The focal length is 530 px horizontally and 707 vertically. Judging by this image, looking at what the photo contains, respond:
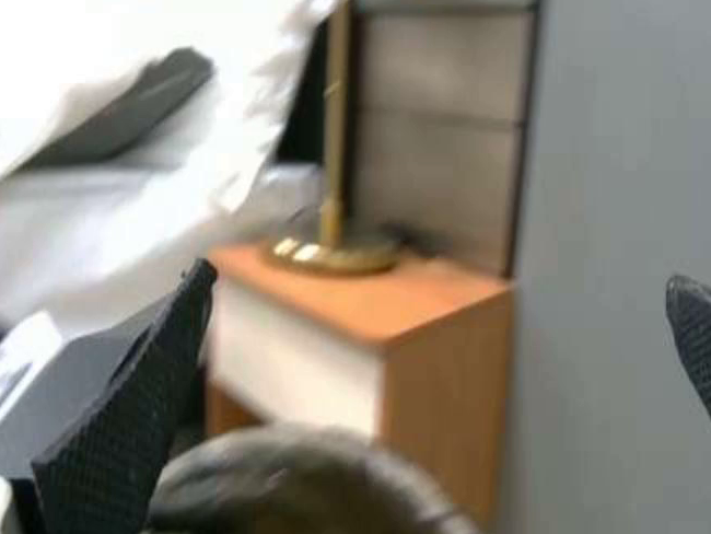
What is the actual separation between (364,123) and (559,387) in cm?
50.4

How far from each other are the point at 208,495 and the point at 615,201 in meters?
0.594

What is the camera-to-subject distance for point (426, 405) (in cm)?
66.3

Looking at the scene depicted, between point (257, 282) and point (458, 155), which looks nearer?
point (257, 282)

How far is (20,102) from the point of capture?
2.286 feet

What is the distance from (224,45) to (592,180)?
62.2 cm

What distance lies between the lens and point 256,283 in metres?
0.734

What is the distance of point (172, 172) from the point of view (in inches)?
33.50

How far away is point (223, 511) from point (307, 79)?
0.817 m

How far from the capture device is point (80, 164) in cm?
80.7

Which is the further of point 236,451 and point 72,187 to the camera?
point 72,187

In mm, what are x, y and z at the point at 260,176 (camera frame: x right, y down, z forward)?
(-158, -113, 920)

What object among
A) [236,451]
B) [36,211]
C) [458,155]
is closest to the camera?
[236,451]

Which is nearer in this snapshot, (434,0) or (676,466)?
(676,466)

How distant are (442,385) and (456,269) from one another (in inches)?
8.54

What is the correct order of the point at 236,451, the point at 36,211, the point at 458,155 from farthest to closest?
the point at 458,155 > the point at 36,211 > the point at 236,451

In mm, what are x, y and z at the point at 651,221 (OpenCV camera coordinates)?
(378, -44, 652)

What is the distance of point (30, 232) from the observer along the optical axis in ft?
2.336

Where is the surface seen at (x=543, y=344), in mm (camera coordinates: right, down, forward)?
(283, 88, 781)

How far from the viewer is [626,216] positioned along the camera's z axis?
67.4cm

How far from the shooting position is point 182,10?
920 mm

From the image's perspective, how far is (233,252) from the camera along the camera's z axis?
85.6 cm

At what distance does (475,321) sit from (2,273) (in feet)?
1.978
